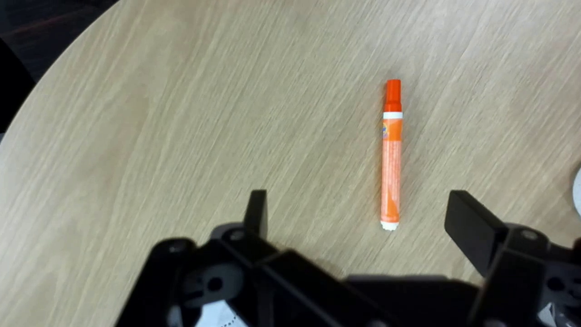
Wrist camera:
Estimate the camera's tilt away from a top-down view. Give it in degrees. 9
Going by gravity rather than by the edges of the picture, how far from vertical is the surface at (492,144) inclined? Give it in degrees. 90
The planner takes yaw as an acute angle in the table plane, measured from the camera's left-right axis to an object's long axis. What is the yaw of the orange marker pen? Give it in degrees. 90
